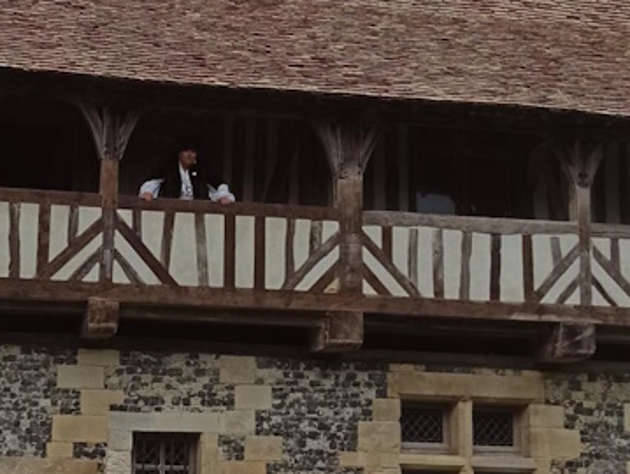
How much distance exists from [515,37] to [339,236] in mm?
2787

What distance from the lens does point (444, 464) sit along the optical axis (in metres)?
12.5

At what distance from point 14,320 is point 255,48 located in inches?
114

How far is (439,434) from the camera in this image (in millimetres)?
12797

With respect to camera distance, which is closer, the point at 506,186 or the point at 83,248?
the point at 83,248

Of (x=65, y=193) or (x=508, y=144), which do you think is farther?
(x=508, y=144)

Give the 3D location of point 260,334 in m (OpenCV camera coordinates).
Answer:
(-0.44, 0.78, 12.27)

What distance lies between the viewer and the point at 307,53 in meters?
12.4

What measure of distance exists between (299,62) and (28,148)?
2.34m

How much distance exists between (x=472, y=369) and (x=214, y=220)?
262 cm

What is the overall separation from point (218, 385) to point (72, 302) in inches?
56.9

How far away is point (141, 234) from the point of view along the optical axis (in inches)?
454

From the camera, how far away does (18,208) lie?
37.1 ft

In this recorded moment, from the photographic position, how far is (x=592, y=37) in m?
13.8

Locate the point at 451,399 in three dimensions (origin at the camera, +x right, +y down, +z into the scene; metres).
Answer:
(1.12, 1.33, 12.68)

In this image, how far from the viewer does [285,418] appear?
1213 centimetres

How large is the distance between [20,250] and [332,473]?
120 inches

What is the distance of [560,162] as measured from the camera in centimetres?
1258

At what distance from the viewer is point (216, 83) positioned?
11506mm

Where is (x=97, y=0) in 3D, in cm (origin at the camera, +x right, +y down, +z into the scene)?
(-181, -196, 1259)
